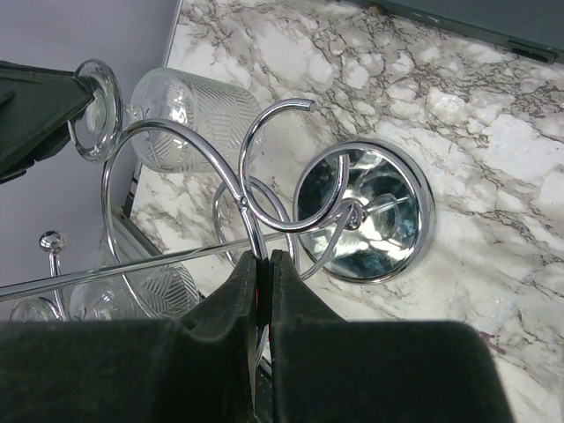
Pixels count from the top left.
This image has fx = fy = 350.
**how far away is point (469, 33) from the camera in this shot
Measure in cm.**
26.9 cm

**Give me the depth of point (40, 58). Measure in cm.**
43.1 cm

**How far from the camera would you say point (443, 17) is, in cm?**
25.5 cm

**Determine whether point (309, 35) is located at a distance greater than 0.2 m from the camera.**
yes

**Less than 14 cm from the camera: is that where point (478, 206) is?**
no

